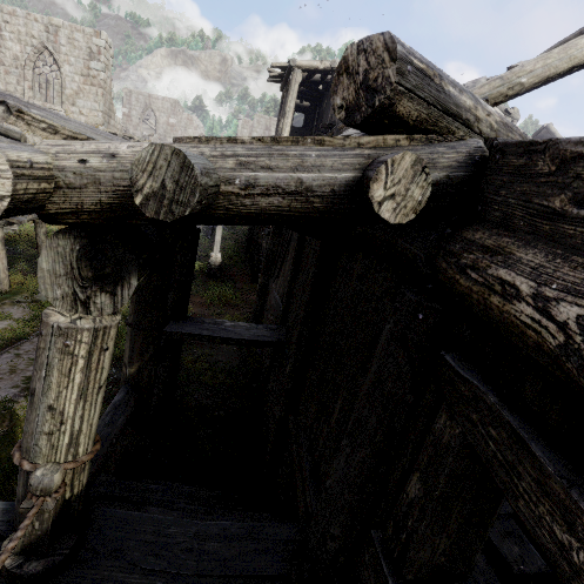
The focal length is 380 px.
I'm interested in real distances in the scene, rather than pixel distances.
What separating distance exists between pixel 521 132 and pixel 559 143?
1.91 meters

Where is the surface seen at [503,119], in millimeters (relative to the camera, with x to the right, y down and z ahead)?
(1555, -1261, 2896)

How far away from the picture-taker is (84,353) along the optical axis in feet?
7.13

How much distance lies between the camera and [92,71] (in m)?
22.4

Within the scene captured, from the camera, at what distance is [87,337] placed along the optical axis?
2.15m

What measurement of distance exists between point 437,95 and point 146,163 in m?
1.66

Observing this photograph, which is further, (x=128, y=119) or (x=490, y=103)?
(x=128, y=119)

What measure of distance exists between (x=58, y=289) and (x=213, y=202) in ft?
3.58

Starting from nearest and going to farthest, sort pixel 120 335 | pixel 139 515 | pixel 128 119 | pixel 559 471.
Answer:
pixel 559 471 < pixel 139 515 < pixel 120 335 < pixel 128 119

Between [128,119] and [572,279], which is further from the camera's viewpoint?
[128,119]

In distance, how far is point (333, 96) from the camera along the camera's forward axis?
2.24 m

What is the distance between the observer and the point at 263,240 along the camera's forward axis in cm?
1767

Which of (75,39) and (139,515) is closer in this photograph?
(139,515)

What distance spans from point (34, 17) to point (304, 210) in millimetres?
27785

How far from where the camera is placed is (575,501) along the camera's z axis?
1083mm

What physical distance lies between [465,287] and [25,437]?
2.75m

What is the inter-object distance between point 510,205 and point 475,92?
240 inches

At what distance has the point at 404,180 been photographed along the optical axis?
6.06 feet

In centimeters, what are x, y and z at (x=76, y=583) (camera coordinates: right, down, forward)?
(-143, 194, 234)

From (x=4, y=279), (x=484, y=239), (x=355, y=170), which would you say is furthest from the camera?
(x=4, y=279)

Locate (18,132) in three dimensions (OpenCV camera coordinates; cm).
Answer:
(-1016, -587, 1419)

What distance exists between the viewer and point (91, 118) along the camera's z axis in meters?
22.9

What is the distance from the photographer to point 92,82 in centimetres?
2252
